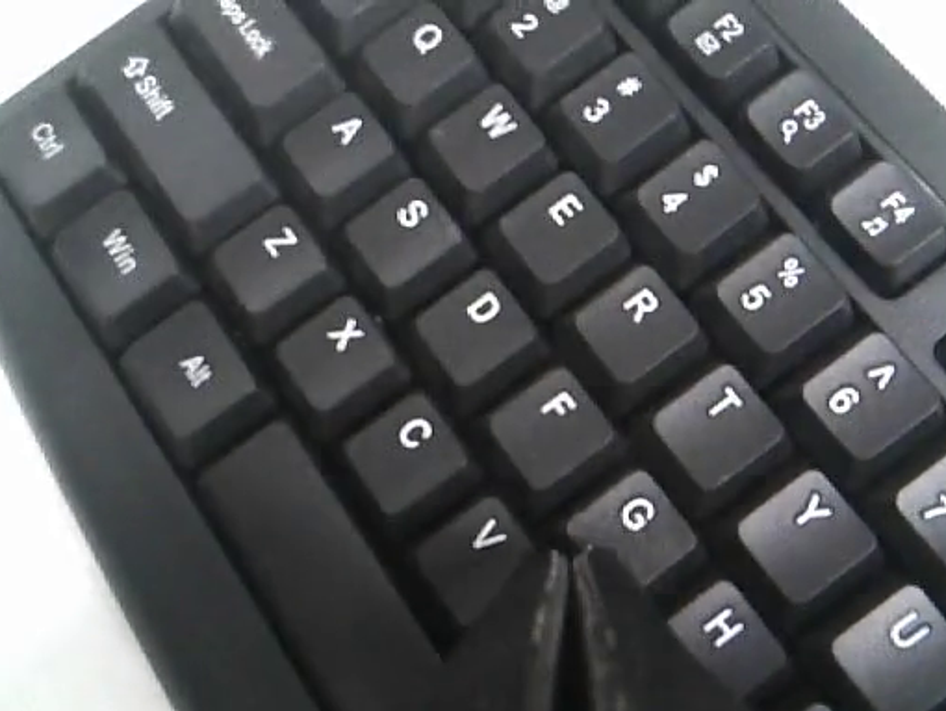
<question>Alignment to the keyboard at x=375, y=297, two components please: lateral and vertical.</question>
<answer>left 29 mm, up 40 mm</answer>
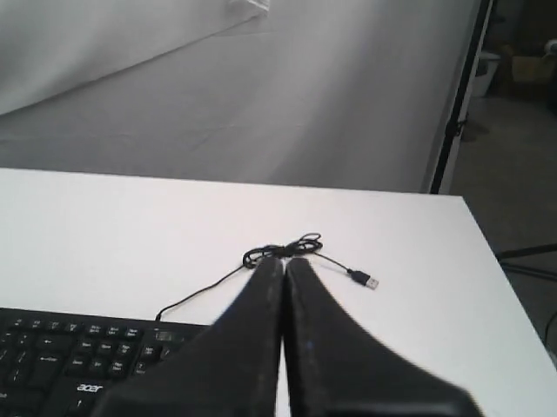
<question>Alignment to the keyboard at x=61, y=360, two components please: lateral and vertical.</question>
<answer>left 203 mm, down 218 mm</answer>
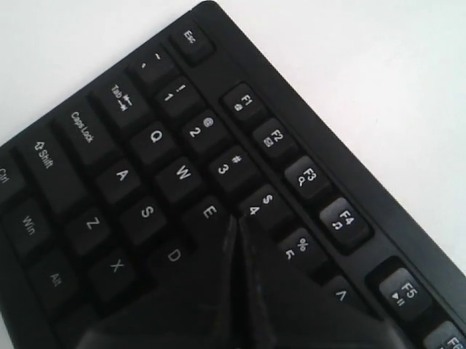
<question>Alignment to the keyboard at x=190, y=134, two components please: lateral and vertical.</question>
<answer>left 18 mm, up 34 mm</answer>
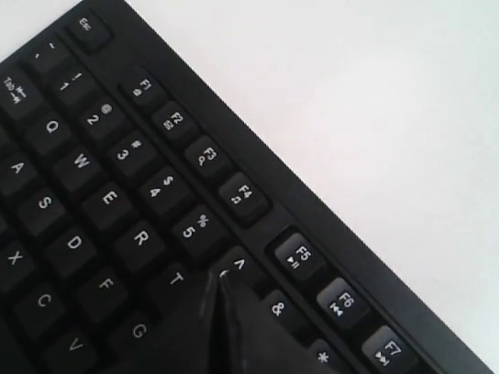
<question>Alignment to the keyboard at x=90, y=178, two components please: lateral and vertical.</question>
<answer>left 45 mm, up 24 mm</answer>
